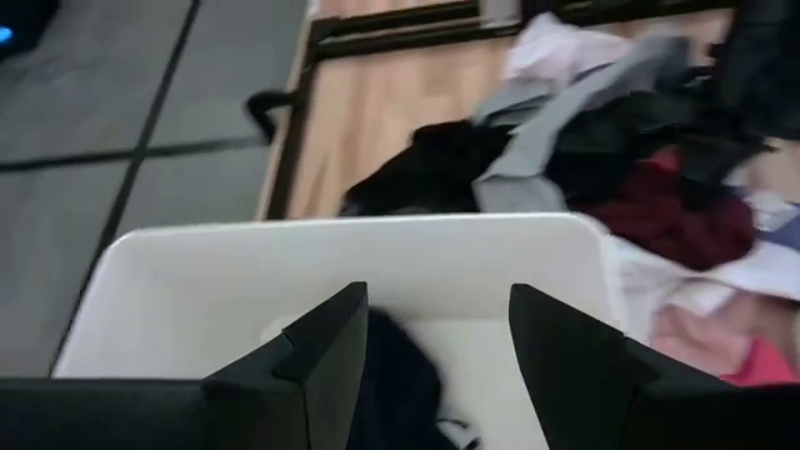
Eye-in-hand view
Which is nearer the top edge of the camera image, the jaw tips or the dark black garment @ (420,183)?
The dark black garment @ (420,183).
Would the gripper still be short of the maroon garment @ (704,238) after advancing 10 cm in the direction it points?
Yes.
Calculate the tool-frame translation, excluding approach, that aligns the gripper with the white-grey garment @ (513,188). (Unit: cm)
9.5 cm to the right, then 4.2 cm down.
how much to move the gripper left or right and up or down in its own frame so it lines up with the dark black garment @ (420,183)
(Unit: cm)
0.8 cm to the right, then 5.5 cm down.
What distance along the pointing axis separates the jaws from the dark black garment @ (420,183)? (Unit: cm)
36.2 cm.
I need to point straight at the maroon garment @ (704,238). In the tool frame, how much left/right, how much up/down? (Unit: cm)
26.0 cm to the right, then 7.6 cm down.
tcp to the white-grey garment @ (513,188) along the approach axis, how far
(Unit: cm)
28.9 cm.
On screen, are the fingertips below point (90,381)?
No.
